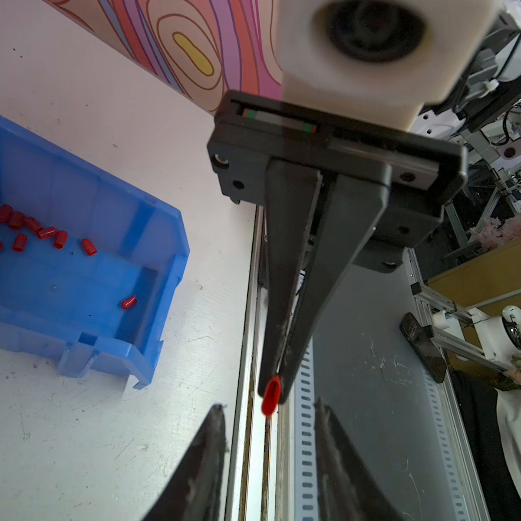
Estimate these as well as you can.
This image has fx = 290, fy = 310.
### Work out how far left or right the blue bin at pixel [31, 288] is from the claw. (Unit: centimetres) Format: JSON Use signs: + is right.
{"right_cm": -24}

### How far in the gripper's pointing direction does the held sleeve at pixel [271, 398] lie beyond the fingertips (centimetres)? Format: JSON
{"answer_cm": 1}

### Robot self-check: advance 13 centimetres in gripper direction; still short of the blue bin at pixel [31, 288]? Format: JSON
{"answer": true}

